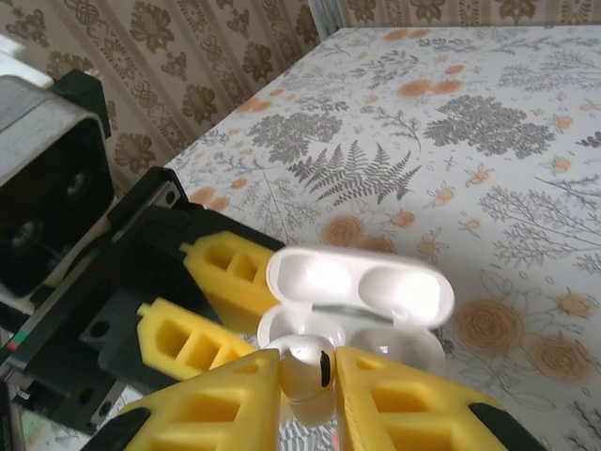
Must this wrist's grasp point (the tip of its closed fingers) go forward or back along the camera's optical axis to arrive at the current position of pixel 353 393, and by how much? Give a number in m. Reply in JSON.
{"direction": "back", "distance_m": 0.026}

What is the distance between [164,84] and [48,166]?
0.586 meters

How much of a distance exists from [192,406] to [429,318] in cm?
7.6

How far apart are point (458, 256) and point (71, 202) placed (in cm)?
26.1

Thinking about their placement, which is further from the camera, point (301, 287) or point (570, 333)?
point (570, 333)

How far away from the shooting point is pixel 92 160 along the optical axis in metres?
0.099

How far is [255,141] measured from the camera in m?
0.522

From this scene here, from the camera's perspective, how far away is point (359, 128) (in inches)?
17.66

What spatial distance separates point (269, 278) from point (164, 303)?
1.37 inches

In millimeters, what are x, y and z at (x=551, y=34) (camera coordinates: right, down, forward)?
(298, -229, 435)

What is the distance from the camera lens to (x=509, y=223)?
0.286m

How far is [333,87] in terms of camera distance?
1.788 feet

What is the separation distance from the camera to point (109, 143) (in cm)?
58.3

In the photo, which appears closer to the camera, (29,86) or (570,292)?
(29,86)

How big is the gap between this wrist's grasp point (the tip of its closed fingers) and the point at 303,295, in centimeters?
3.3

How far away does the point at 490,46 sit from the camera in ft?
1.525

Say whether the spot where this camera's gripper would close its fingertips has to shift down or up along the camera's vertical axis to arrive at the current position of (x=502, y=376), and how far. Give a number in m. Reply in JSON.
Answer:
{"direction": "down", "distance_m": 0.055}

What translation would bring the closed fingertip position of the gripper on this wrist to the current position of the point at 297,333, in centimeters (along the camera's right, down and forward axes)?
(-0.3, 0.1, 3.2)

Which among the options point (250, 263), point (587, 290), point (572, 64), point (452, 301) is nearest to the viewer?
point (452, 301)

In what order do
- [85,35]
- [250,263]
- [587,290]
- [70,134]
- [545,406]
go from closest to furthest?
[70,134] < [250,263] < [545,406] < [587,290] < [85,35]

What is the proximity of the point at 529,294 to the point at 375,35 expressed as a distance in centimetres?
52.7

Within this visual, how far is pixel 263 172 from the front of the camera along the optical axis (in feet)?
1.514

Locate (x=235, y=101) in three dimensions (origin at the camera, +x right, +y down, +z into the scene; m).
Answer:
(-0.129, -0.235, 0.694)

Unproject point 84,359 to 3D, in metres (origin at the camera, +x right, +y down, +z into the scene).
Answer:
(-0.075, 0.046, 0.124)

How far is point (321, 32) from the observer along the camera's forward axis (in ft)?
2.454

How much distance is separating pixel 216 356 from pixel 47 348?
0.168 feet

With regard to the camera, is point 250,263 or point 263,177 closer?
point 250,263
